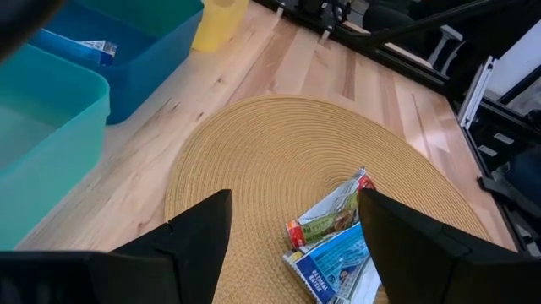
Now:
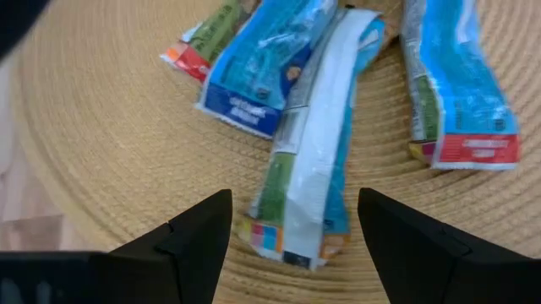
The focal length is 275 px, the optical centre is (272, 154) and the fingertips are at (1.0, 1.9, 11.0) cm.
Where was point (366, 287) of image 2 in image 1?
out of view
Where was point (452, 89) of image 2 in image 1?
out of view
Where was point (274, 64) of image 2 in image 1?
[341, 266]
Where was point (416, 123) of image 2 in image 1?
out of view
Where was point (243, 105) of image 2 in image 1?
[318, 277]
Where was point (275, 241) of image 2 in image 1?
out of view
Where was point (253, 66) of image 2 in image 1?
[334, 262]
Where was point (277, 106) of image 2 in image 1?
[334, 289]
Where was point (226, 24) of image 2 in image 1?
[324, 227]
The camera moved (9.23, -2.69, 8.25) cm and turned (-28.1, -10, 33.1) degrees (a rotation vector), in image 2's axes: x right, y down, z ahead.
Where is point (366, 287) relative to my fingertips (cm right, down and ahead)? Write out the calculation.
Same point in image 1: out of view, so can't triangulate
Depth ≈ 11.0 cm
Right of the camera = (x − centre x) × depth ÷ focal length = (366 − 272) × 11.0 ÷ 275 = 3.8 cm
Down from the camera = (y − centre y) × depth ÷ focal length = (287 − 154) × 11.0 ÷ 275 = 5.3 cm
From the fingertips = (right, down, depth) − fingertips = (3.8, 5.3, 11.0) − (1.0, 1.9, 11.0) = (2.8, 3.4, 0.0) cm
Between the fingers? no
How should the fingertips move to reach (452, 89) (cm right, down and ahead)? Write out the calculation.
Same point in image 1: out of view, so can't triangulate
Depth ≈ 11.1 cm
Right of the camera ≈ 7.4 cm
Down from the camera ≈ -2.7 cm
From the fingertips = (right, down, depth) − fingertips = (7.4, -2.7, 11.1) − (1.0, 1.9, 11.0) = (6.4, -4.6, 0.1) cm
Between the fingers? no
